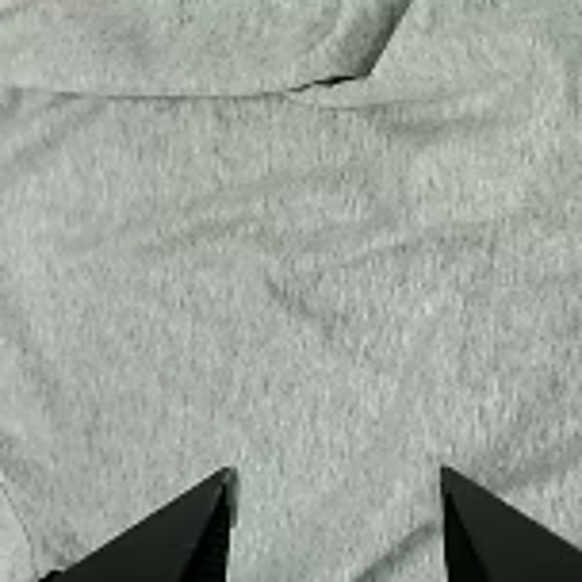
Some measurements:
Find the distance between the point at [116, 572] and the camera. 11.8cm.
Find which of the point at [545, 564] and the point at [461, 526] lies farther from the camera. The point at [461, 526].
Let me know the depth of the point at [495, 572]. 12.2cm.
